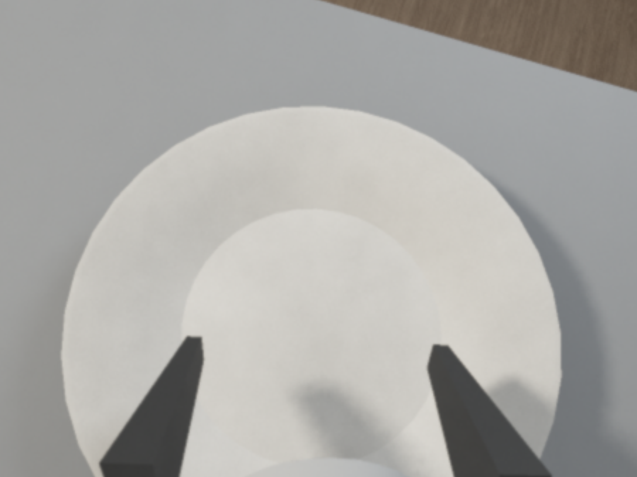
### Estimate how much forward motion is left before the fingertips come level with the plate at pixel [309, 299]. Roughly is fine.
39 mm

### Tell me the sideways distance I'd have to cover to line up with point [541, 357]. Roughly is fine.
right by 88 mm

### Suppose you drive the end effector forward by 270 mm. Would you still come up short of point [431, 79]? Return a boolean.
false

